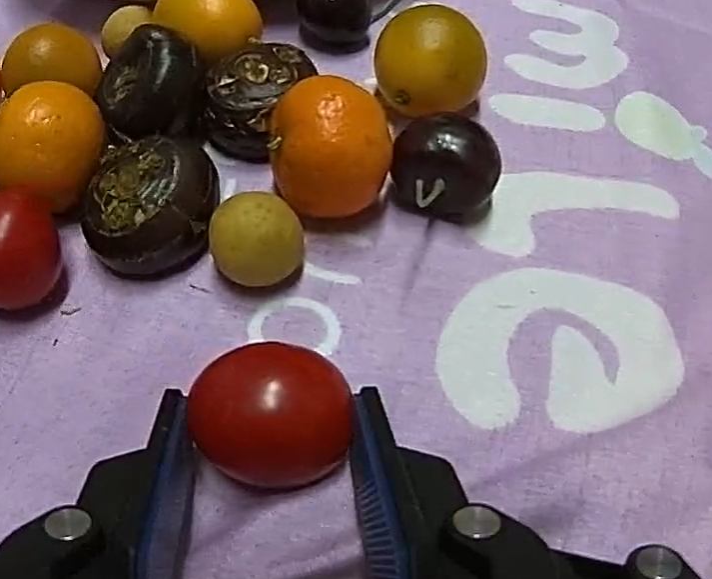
From the viewpoint of this photo, the point at (106,122) is 17.5cm away.
The distance from the camera to the point at (534,392) exceeds that to the red tomato at (272,415) by 3.6cm.
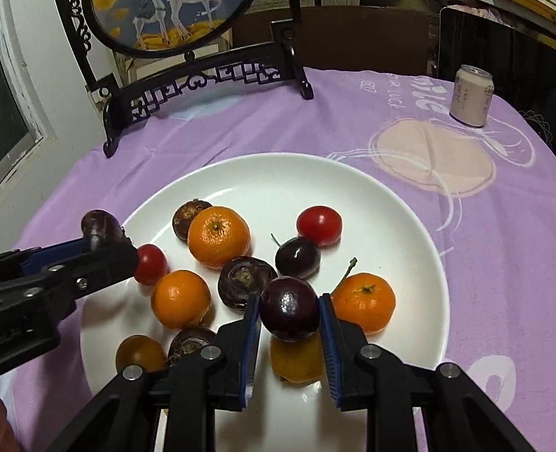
From the viewpoint of this photo, the white plate at (277,178) is 23.6cm away.
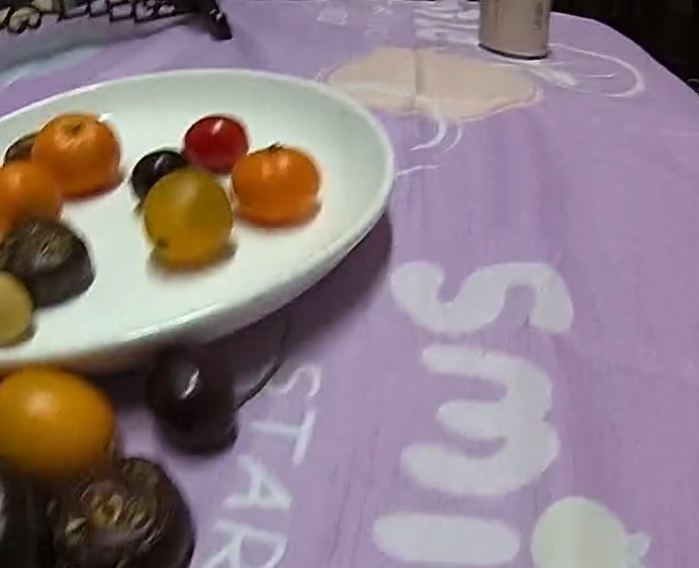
From the viewpoint of this photo, the point at (575,525) is 16.1cm away.
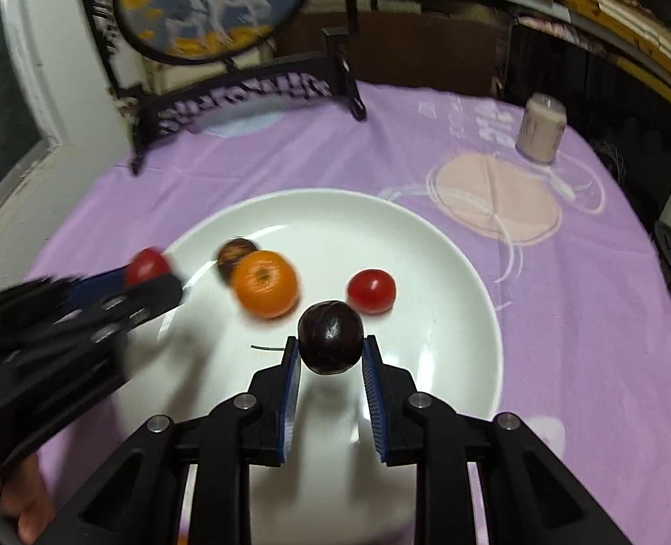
From the viewpoint of this photo, the dark plum at (330,343) is 11.1cm away.
